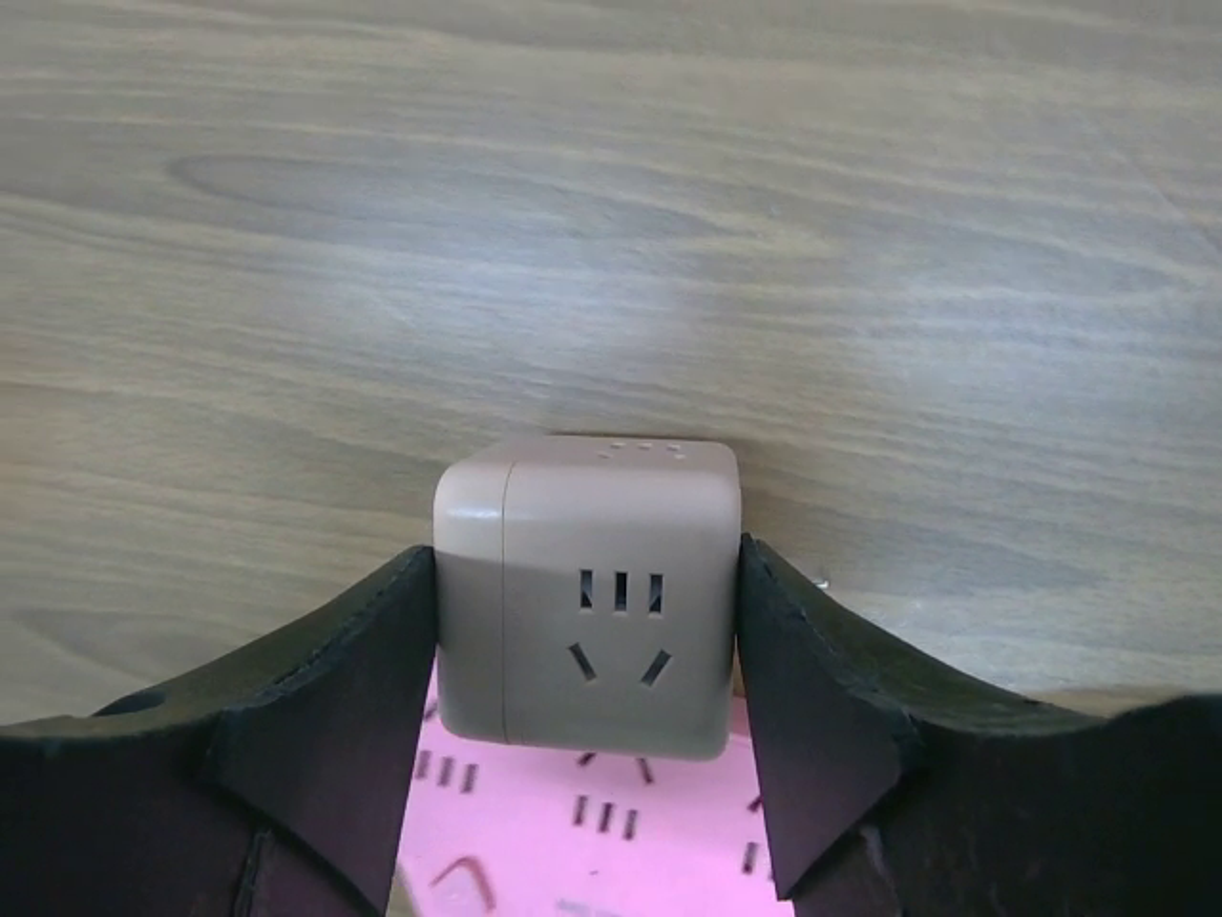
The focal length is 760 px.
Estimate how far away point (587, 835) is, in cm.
18.4
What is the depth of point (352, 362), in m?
0.21
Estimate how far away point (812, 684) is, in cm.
9.1
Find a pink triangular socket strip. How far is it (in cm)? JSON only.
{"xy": [516, 831], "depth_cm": 18.6}
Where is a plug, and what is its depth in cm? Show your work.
Position in the image: (587, 549)
Opposite edges: (438, 589), (732, 602)
Size in pixels = √((732 - 438)² + (602 - 589)²) = 294 px
Real size ≈ 5.5 cm
Distance = focal length · real size / size in pixels = 760 · 5.5 / 294 = 14.2 cm
